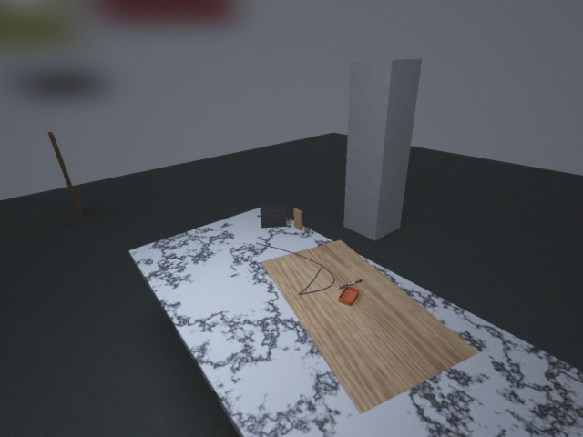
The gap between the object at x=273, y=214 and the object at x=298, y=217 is 1.4 inches.
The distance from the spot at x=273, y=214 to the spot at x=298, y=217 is 4.2 inches.
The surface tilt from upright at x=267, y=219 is 0°.
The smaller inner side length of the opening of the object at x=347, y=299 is 1.5 inches.
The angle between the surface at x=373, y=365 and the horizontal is 0°.
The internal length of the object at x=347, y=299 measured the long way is 2.4 inches.
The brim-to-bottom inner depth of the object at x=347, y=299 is 0.5 inches.
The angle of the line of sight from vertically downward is 64°.
